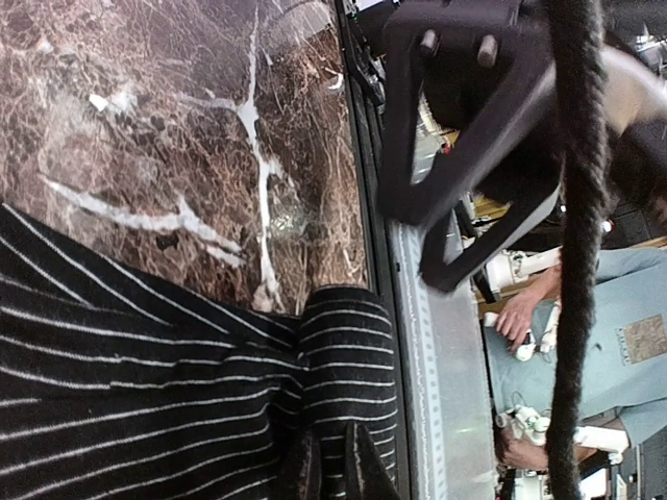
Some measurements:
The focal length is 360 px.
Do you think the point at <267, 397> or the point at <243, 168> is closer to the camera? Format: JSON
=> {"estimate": "point at <267, 397>"}
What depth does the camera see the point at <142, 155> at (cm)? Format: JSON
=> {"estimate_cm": 9.5}
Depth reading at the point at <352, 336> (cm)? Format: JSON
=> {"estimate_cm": 10.1}
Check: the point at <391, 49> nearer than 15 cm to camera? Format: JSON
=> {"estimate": true}
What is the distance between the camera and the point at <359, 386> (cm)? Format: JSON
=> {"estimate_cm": 9.5}
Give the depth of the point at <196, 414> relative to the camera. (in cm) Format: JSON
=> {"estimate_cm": 8.2}
